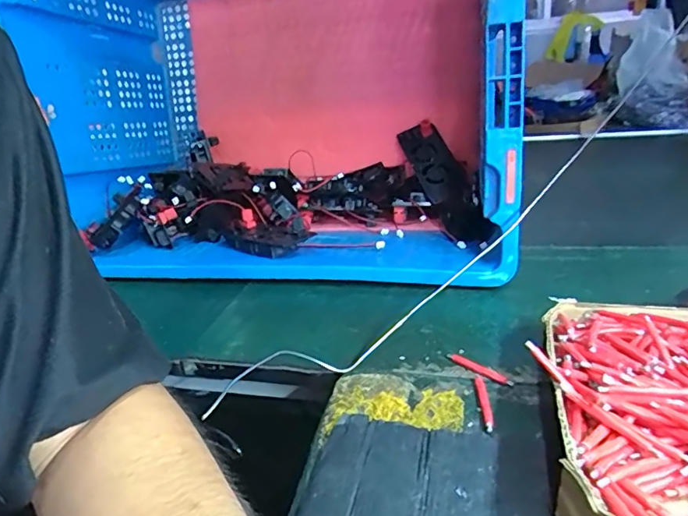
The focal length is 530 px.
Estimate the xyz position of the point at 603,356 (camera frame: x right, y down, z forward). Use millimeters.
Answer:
(166, 63, 345)

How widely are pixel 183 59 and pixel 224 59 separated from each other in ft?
0.24

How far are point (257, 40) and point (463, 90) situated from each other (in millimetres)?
333

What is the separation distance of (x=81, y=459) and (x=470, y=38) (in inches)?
27.56

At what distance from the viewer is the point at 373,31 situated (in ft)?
2.47

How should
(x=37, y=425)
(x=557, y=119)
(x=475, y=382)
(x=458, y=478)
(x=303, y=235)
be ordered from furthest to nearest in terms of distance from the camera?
(x=557, y=119) → (x=303, y=235) → (x=475, y=382) → (x=458, y=478) → (x=37, y=425)

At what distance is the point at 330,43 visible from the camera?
79.2 centimetres

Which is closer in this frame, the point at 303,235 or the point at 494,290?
the point at 494,290

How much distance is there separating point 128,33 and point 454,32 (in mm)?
486

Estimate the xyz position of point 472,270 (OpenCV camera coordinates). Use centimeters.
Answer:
(13.1, 1.2, 54.3)

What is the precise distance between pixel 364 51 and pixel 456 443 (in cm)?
60.3

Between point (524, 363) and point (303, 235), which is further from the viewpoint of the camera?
point (303, 235)

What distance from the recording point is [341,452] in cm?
33.4

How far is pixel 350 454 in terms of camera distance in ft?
1.08

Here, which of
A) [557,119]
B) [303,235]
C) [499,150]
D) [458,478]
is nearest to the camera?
[458,478]

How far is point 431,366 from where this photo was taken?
1.385ft

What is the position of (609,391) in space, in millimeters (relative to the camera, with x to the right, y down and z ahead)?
(157, 79, 318)

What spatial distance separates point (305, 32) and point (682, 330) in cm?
65.4

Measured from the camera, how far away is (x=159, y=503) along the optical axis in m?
0.21

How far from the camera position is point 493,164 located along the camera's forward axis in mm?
507

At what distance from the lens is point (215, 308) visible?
0.60 metres

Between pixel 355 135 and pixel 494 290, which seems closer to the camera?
pixel 494 290

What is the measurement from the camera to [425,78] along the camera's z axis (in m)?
0.77
